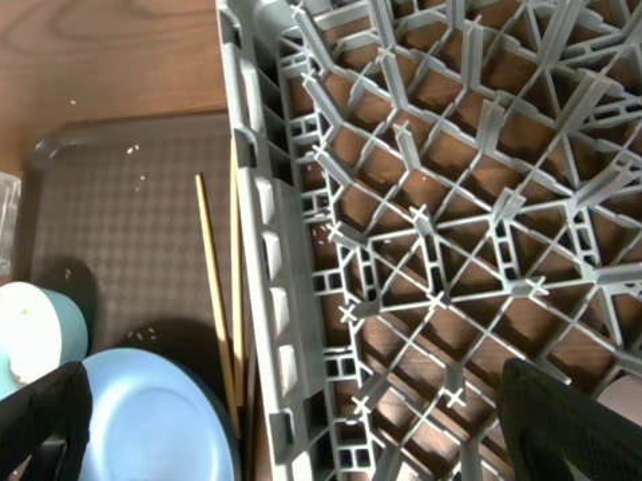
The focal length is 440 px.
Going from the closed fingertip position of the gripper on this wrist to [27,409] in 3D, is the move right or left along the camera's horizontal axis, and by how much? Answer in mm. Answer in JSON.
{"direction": "left", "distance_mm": 43}

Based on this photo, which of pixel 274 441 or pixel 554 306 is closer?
pixel 274 441

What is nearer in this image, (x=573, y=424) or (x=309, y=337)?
(x=573, y=424)

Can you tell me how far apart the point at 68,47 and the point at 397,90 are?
407 mm

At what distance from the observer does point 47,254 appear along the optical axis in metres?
0.457

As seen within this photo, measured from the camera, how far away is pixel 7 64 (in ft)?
1.701

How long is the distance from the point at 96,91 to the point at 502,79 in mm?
412

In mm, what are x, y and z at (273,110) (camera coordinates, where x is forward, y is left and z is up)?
(369, 41, 111)

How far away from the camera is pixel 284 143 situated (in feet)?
1.215

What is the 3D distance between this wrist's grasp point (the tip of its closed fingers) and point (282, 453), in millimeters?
196

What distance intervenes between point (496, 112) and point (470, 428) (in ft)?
0.708

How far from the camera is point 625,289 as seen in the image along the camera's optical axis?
291 mm

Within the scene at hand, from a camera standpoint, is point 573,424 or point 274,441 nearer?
point 573,424

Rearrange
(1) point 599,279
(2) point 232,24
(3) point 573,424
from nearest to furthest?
(3) point 573,424
(1) point 599,279
(2) point 232,24

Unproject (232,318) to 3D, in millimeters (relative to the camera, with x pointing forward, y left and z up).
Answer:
(381, 79, -69)

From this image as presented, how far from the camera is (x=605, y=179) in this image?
250 millimetres

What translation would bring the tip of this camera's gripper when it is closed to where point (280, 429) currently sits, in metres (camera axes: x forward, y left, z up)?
(0.172, 0.020, -0.083)

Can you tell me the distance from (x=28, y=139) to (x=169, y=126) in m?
0.202

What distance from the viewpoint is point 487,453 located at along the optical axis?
0.305 metres

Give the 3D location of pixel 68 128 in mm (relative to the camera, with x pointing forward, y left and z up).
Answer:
(471, 285, 126)

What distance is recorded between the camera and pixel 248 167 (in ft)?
0.946

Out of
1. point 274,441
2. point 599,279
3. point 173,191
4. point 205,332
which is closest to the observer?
point 274,441

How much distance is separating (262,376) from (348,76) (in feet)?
0.816

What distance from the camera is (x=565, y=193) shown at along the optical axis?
30.7 cm

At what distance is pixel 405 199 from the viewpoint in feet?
1.136

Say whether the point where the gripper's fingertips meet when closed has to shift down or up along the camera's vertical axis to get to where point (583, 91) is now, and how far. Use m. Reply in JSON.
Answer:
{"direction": "up", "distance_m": 0.122}

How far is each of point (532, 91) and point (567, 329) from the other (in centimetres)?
17.1
